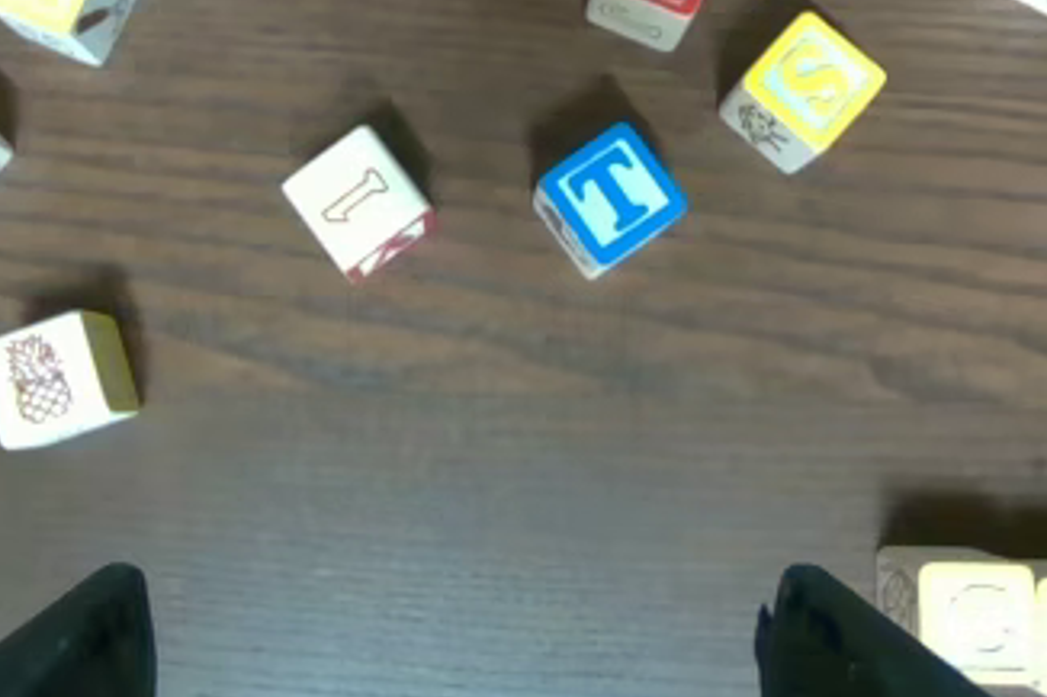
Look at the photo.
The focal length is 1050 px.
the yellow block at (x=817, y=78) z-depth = 29 cm
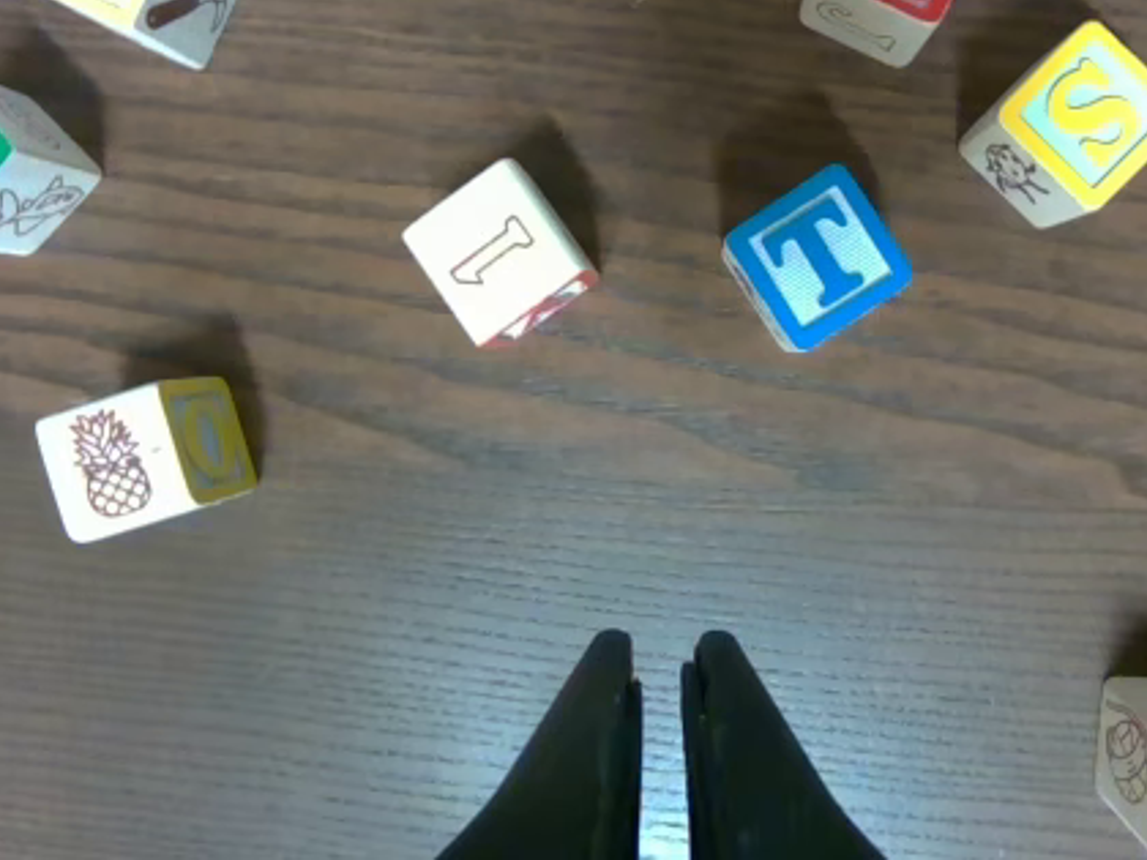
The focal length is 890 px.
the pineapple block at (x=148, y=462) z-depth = 20 cm
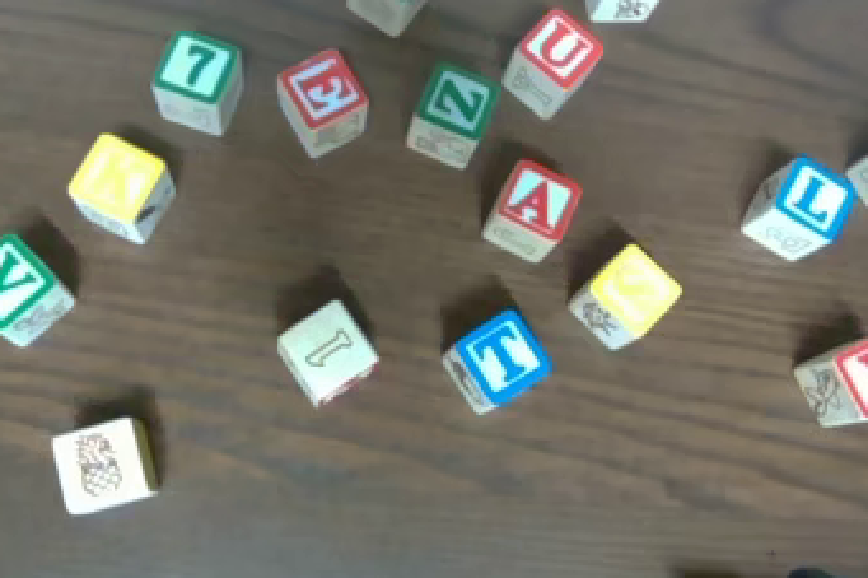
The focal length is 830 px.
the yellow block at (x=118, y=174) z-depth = 34 cm
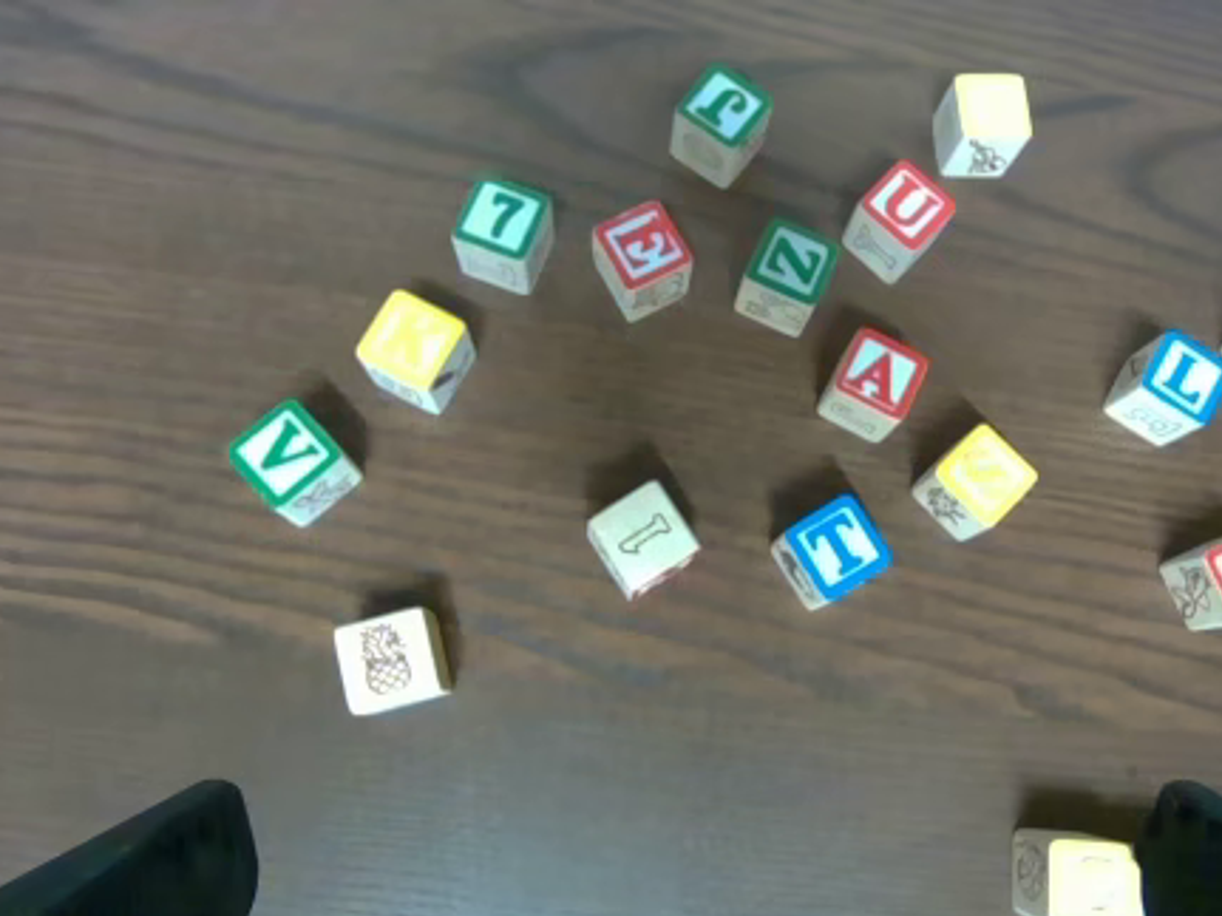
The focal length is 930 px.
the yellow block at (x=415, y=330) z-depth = 34 cm
